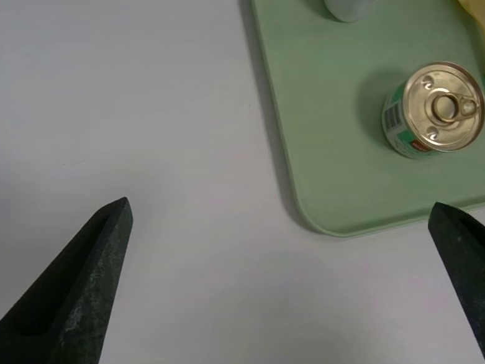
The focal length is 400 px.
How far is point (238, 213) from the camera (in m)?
0.287
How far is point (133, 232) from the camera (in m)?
0.273
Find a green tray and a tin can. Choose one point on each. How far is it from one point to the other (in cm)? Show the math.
Green tray: at (366, 190), depth ≈ 30.4 cm
Tin can: at (435, 109), depth ≈ 28.1 cm
Difference in the image plane ≈ 7.0 cm
Depth difference = 30.4 − 28.1 = 2.3 cm
Straight-line distance = √(difference in the image plane² + depth difference²) = √(7.0² + 2.3²) = 7.4 cm
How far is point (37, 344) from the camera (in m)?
0.071
